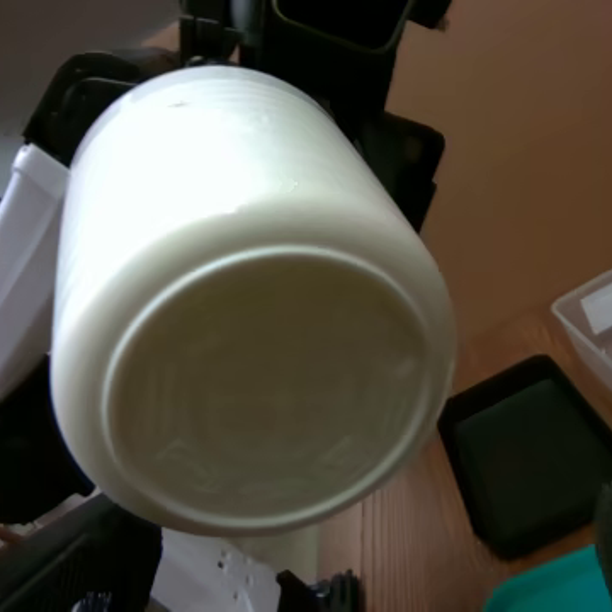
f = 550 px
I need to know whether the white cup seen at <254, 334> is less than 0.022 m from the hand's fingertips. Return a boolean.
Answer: false
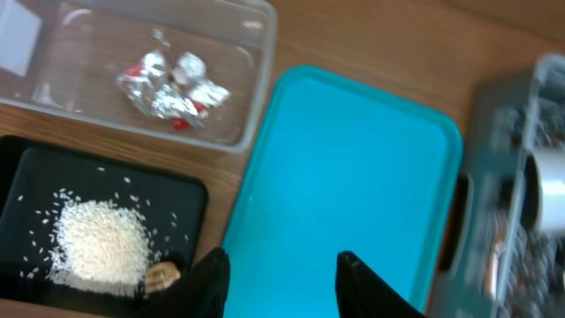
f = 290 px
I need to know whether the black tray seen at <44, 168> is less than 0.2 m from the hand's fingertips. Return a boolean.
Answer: false
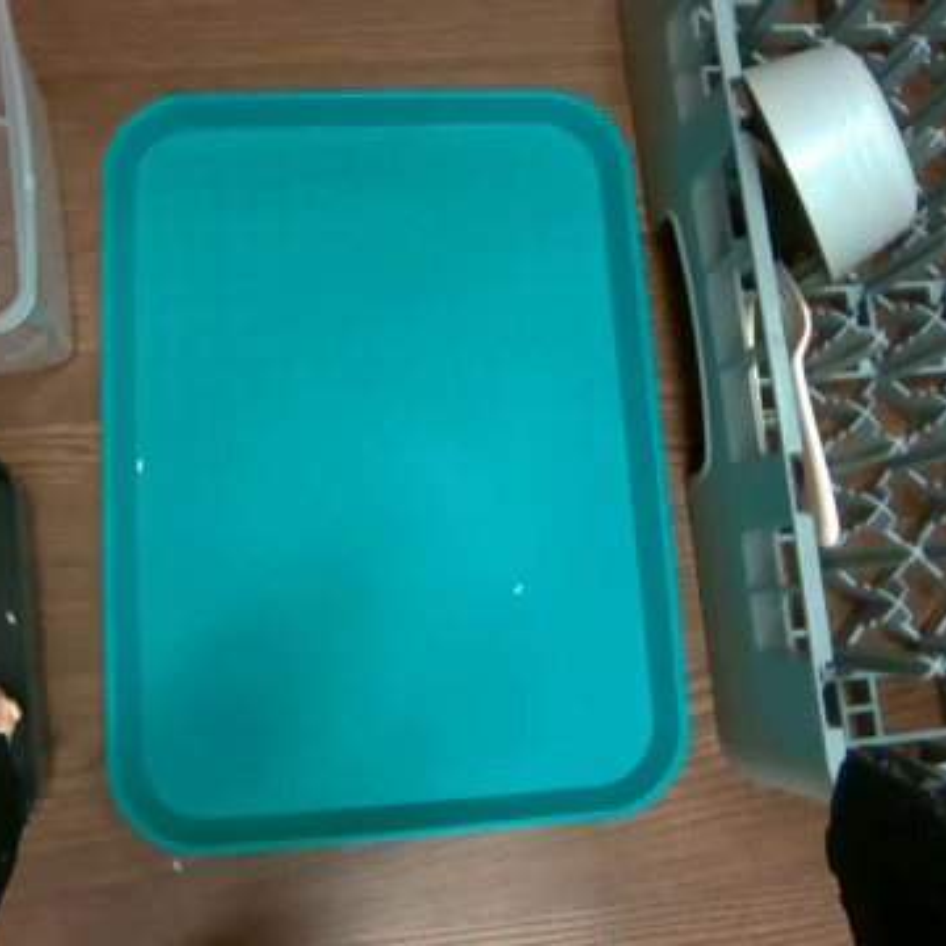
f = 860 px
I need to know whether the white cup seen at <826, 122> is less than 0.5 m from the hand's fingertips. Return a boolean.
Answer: true
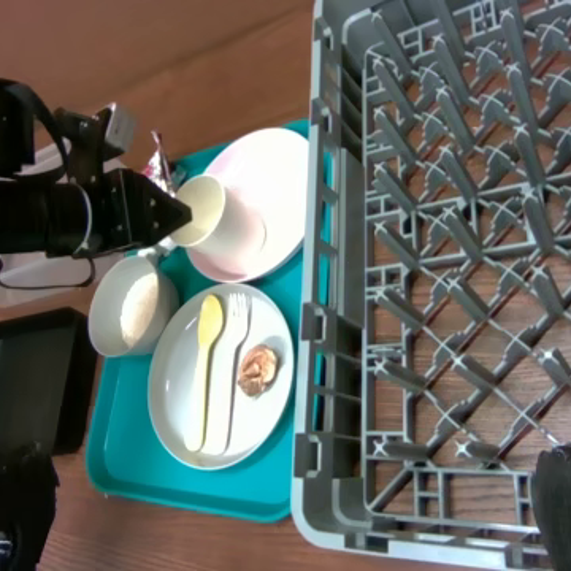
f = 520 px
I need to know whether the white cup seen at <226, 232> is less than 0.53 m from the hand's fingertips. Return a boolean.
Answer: true
